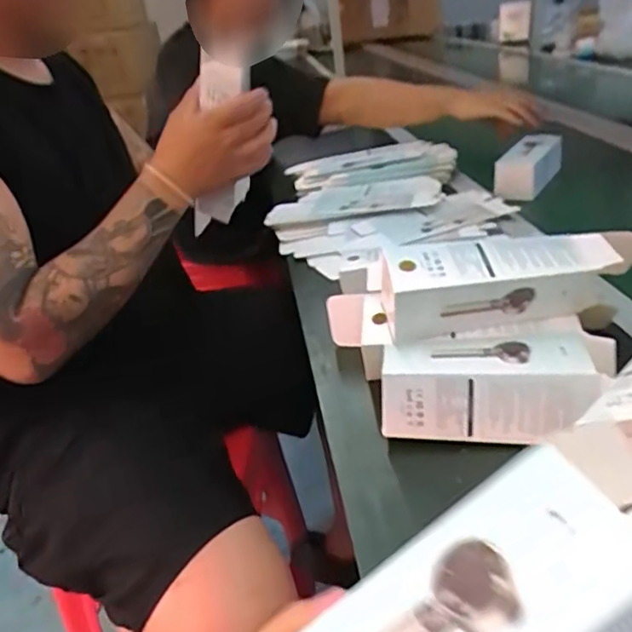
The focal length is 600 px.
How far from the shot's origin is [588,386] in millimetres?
454

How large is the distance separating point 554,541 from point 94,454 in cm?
65.7

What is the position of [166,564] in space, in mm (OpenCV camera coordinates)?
(-149, 247, 594)

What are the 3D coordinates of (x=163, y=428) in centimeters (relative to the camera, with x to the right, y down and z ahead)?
(-20.2, 15.0, 79.4)

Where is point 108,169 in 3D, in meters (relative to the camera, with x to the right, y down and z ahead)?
(-0.335, -0.236, 0.963)

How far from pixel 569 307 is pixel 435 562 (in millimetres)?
362

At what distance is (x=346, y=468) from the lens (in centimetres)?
49.9

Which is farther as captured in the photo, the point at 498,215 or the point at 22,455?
the point at 498,215

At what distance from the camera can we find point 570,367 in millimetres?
463

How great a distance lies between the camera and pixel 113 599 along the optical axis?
609mm

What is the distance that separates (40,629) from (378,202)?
3.668 ft

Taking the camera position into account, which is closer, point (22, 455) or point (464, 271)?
point (464, 271)

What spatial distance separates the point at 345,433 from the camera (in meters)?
0.533

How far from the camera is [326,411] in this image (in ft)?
1.861

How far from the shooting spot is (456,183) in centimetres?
111.7

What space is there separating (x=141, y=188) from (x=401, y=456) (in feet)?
1.342

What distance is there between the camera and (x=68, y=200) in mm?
1075

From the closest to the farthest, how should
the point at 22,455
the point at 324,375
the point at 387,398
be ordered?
1. the point at 387,398
2. the point at 324,375
3. the point at 22,455

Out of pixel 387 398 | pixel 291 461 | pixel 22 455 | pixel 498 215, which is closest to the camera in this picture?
pixel 387 398

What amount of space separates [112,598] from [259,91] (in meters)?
0.569

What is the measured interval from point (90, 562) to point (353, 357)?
0.343 metres

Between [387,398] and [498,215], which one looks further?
[498,215]

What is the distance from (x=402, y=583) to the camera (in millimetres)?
226
